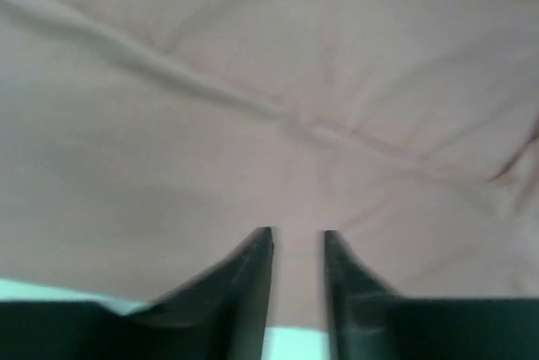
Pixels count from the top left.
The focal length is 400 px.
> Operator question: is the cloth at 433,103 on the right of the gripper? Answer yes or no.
yes
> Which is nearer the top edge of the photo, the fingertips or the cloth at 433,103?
the cloth at 433,103
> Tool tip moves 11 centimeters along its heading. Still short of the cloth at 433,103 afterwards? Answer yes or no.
yes
